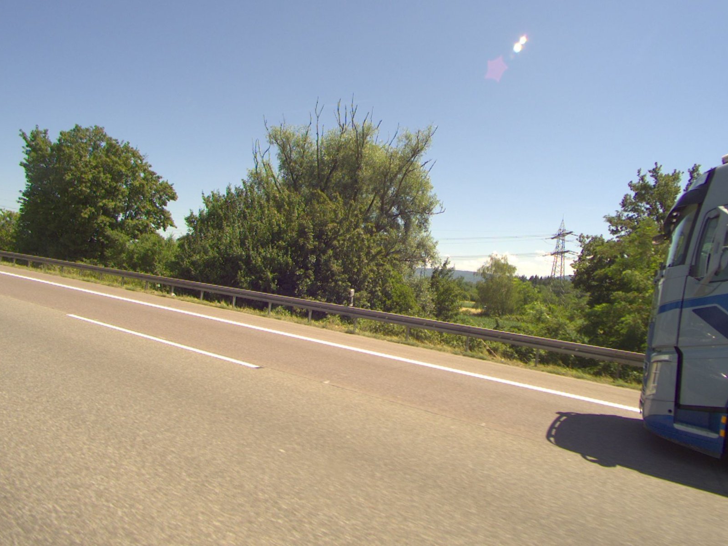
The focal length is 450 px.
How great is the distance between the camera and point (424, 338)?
1589 cm

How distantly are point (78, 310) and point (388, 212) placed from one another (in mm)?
17563

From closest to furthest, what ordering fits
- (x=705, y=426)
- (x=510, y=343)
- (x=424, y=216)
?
(x=705, y=426) < (x=510, y=343) < (x=424, y=216)

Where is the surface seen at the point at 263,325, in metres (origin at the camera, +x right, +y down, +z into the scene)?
(-3.07, 1.54, 13.69)

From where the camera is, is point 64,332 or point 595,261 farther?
point 595,261

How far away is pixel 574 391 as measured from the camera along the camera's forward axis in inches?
356

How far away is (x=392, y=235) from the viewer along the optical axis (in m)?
29.5

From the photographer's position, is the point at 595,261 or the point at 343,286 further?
the point at 595,261

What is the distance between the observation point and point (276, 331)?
12.8m

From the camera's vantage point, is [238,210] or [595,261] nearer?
[238,210]

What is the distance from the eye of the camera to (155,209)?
35.1 m

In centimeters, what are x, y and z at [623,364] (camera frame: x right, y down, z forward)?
(640, 217, 1097)

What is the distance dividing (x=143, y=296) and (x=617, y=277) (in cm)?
1781

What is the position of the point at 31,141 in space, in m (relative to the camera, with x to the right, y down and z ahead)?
(-23.65, -8.99, 32.50)

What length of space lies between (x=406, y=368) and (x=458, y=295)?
20425mm

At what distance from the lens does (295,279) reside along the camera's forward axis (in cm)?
1991

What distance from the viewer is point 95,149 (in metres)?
33.8

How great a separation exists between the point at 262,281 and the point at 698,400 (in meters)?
17.1

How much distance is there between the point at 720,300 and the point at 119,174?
122 feet

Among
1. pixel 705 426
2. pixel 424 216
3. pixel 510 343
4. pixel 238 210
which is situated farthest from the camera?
pixel 424 216

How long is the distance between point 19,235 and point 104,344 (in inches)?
1423

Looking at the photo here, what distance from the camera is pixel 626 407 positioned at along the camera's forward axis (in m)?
8.33

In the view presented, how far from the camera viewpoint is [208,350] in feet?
27.4
